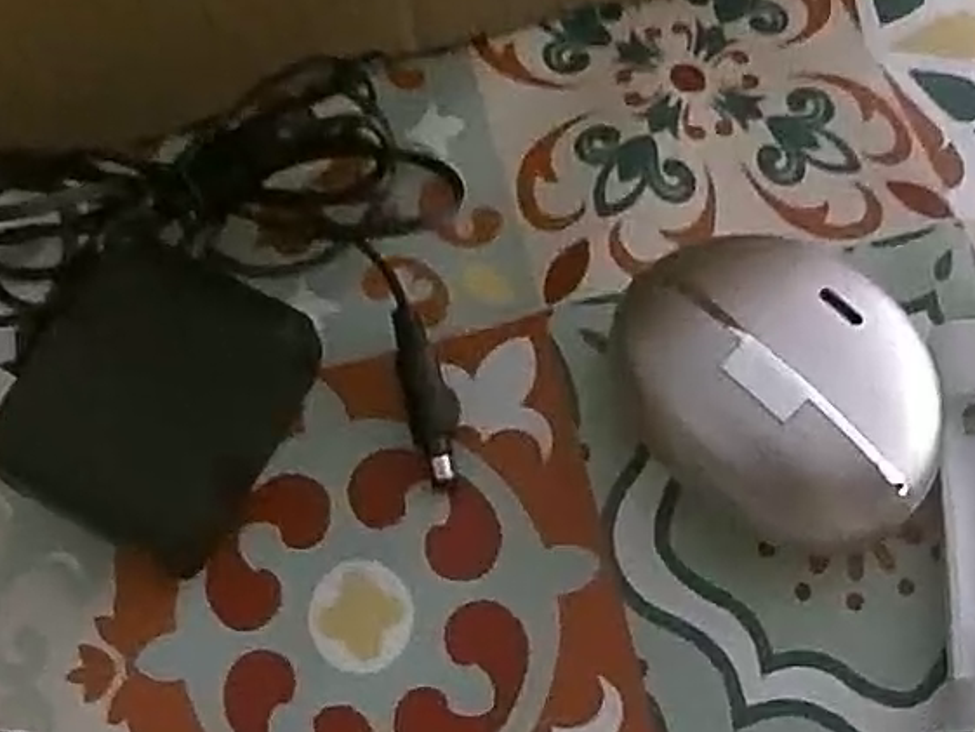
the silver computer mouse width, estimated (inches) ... 2.4
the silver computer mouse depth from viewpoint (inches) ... 6.6
